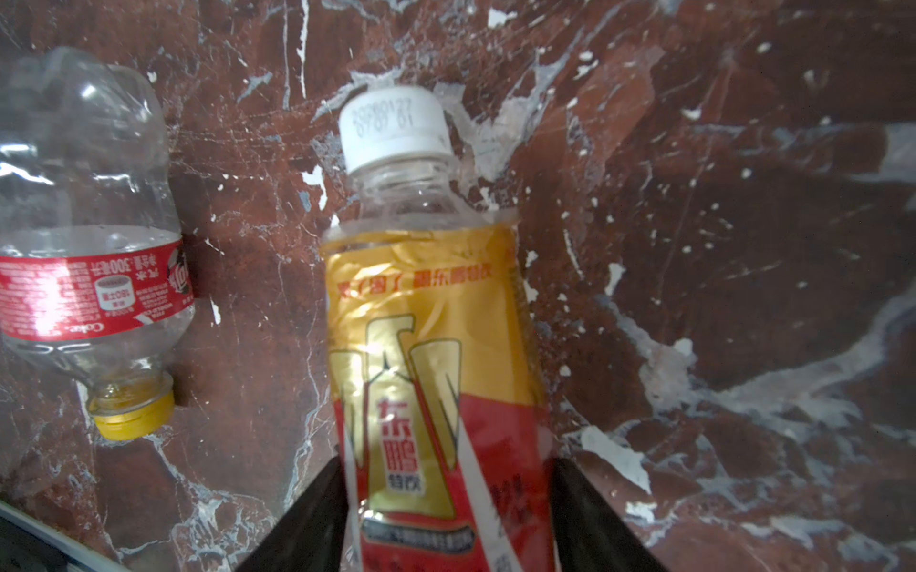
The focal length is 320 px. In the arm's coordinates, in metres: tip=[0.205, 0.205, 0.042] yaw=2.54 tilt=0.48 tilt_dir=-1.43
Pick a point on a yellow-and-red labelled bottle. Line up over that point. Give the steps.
Yellow-and-red labelled bottle: pixel (437, 386)
Where the gripper would land: (442, 473)
Gap right in the picture ≈ 0.006 m
Gap up in the picture ≈ 0.035 m
Picture right, in the arm's axes = (cos(yaw), sin(yaw)) = (cos(2.54), sin(2.54)) = (-0.824, 0.566)
Picture up, in the arm's axes = (-sin(yaw), cos(yaw)) = (-0.566, -0.824)
Move = gap right * picture right + gap up * picture up = 0.006 * (-0.824, 0.566) + 0.035 * (-0.566, -0.824) = (-0.025, -0.025) m
Goal = tip + move = (0.205, 0.205) + (-0.025, -0.025) = (0.180, 0.180) m
Distance to move = sqrt((-0.025)^2 + (-0.025)^2) = 0.035 m
Already lined up (within 0.02 m)? 0.035 >= 0.02, so no
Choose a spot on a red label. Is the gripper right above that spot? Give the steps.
Red label: pixel (84, 296)
Where the gripper would land: (442, 473)
Gap right in the picture ≈ -0.141 m
Gap up in the picture ≈ 0.044 m
Picture right, in the arm's axes = (cos(yaw), sin(yaw)) = (cos(2.54), sin(2.54)) = (-0.824, 0.566)
Picture up, in the arm's axes = (-sin(yaw), cos(yaw)) = (-0.566, -0.824)
Move = gap right * picture right + gap up * picture up = -0.141 * (-0.824, 0.566) + 0.044 * (-0.566, -0.824) = (0.091, -0.116) m
Goal = tip + move = (0.205, 0.205) + (0.091, -0.116) = (0.296, 0.089) m
Distance to move = sqrt(0.091^2 + (-0.116)^2) = 0.147 m
Lined up (within 0.02 m)? 0.147 >= 0.02, so no
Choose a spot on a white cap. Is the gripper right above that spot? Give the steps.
White cap: pixel (392, 120)
Where the gripper would land: (442, 473)
Gap right in the picture ≈ -0.010 m
Gap up in the picture ≈ 0.091 m
Picture right, in the arm's axes = (cos(yaw), sin(yaw)) = (cos(2.54), sin(2.54)) = (-0.824, 0.566)
Picture up, in the arm's axes = (-sin(yaw), cos(yaw)) = (-0.566, -0.824)
Move = gap right * picture right + gap up * picture up = -0.010 * (-0.824, 0.566) + 0.091 * (-0.566, -0.824) = (-0.043, -0.081) m
Goal = tip + move = (0.205, 0.205) + (-0.043, -0.081) = (0.162, 0.124) m
Distance to move = sqrt((-0.043)^2 + (-0.081)^2) = 0.092 m
Lined up (within 0.02 m)? 0.092 >= 0.02, so no
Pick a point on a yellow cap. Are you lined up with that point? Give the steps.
Yellow cap: pixel (135, 423)
Where the gripper would land: (442, 473)
Gap right in the picture ≈ -0.166 m
Gap up in the picture ≈ -0.021 m (as if seen from straight overhead; perspective puts the point's pixel above the landing spot)
Picture right, in the arm's axes = (cos(yaw), sin(yaw)) = (cos(2.54), sin(2.54)) = (-0.824, 0.566)
Picture up, in the arm's axes = (-sin(yaw), cos(yaw)) = (-0.566, -0.824)
Move = gap right * picture right + gap up * picture up = -0.166 * (-0.824, 0.566) + (-0.021) * (-0.566, -0.824) = (0.149, -0.077) m
Goal = tip + move = (0.205, 0.205) + (0.149, -0.077) = (0.354, 0.128) m
Distance to move = sqrt(0.149^2 + (-0.077)^2) = 0.168 m
Lined up (within 0.02 m)? 0.168 >= 0.02, so no
